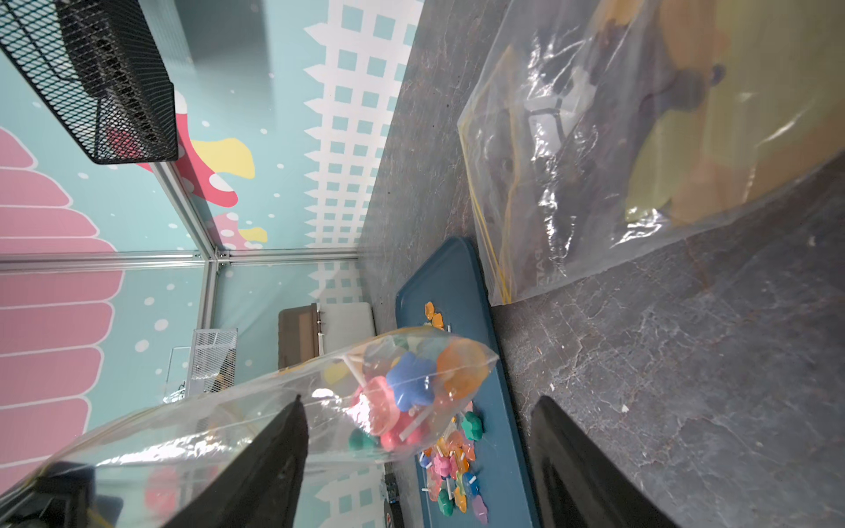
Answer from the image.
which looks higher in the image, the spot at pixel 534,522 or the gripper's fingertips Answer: The gripper's fingertips.
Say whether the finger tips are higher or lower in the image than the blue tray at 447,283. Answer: Lower.
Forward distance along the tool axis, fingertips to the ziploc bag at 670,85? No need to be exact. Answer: 0.10 m.
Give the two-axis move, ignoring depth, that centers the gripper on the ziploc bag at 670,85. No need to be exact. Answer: Right 0.12 m; up 0.09 m.
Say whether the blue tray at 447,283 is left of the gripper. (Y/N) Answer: N.
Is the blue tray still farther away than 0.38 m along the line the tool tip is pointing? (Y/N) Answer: N.
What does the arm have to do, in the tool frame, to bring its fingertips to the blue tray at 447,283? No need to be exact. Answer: Right 0.04 m; down 0.10 m; forward 0.25 m.
